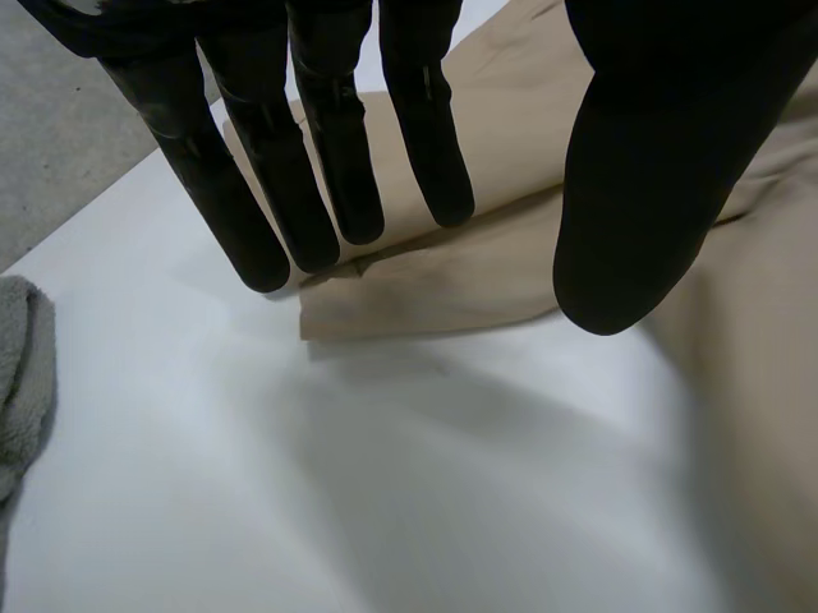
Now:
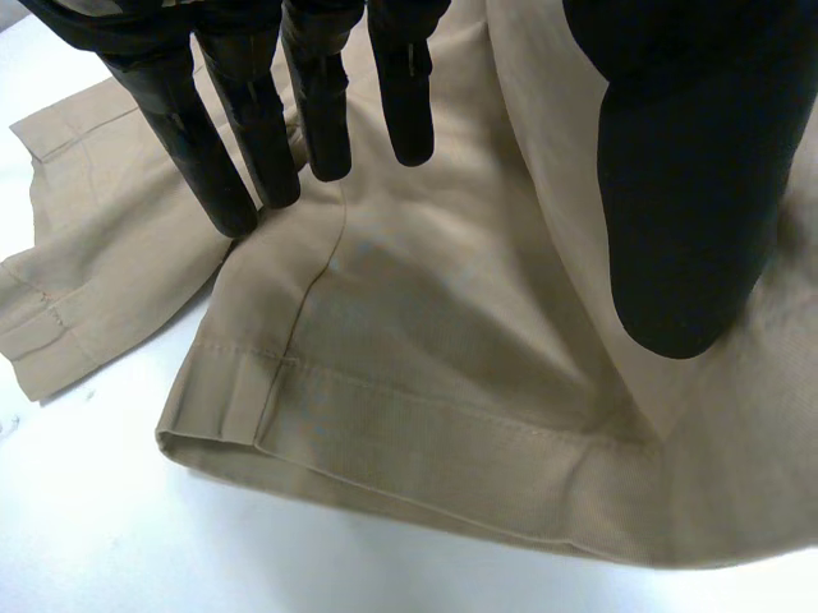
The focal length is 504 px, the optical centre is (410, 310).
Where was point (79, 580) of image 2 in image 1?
out of view
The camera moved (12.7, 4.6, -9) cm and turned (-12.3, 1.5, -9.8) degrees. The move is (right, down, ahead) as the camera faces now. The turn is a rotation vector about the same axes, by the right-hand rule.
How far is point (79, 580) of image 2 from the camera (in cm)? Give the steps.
In image 1: out of view, so can't triangulate
Depth ≈ 18.3 cm
